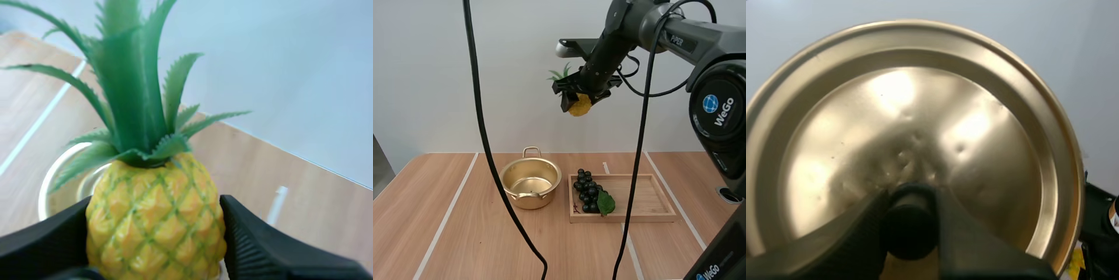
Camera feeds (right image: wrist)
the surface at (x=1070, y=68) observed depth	485 millimetres
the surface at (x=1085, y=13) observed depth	473 millimetres
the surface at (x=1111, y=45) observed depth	506 millimetres
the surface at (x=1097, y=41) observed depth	494 millimetres
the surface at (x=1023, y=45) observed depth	445 millimetres
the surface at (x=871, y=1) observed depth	362 millimetres
